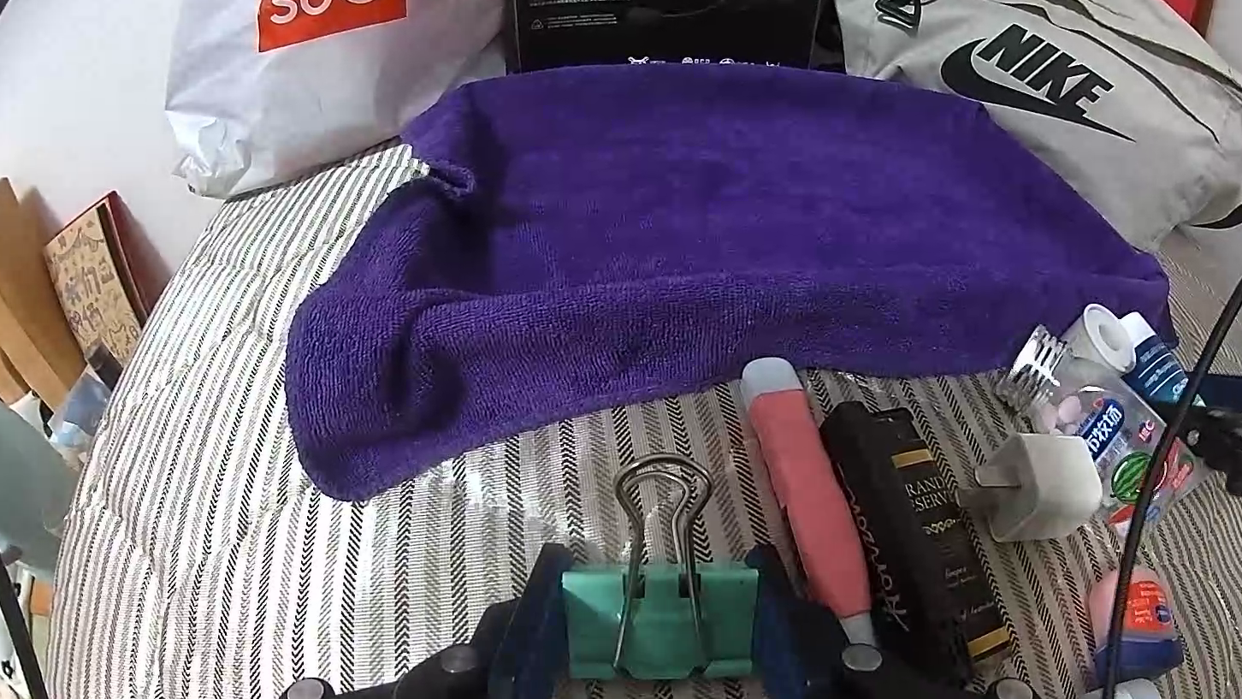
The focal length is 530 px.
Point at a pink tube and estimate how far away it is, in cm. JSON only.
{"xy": [800, 495], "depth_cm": 12.4}
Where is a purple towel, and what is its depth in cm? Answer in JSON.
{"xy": [710, 243], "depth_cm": 19.3}
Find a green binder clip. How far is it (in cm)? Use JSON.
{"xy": [660, 624], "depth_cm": 10.5}
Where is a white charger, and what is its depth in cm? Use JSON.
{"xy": [1043, 487], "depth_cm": 11.2}
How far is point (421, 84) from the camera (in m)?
0.24
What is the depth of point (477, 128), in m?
0.22
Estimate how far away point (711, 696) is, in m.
0.11
